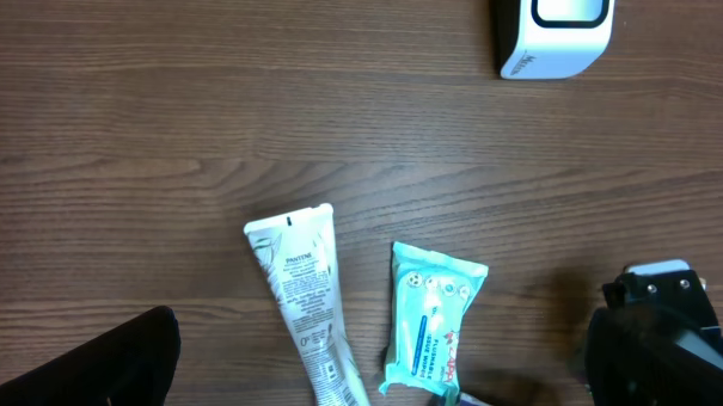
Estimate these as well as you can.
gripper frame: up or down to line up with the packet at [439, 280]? It's down in the gripper's frame.
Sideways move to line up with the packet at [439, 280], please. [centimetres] From here, 5.1 centimetres right.
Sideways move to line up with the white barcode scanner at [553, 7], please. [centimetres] From here, 15.5 centimetres right.
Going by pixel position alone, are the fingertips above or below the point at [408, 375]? In the picture, the fingertips are above the point at [408, 375].
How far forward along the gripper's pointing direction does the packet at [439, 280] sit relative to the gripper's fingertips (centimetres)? Approximately 17.9 centimetres.
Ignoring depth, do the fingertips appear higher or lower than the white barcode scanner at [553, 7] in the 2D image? In the 2D image, the fingertips appear lower than the white barcode scanner at [553, 7].
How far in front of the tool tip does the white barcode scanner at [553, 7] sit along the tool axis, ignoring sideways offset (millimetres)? About 301 millimetres.
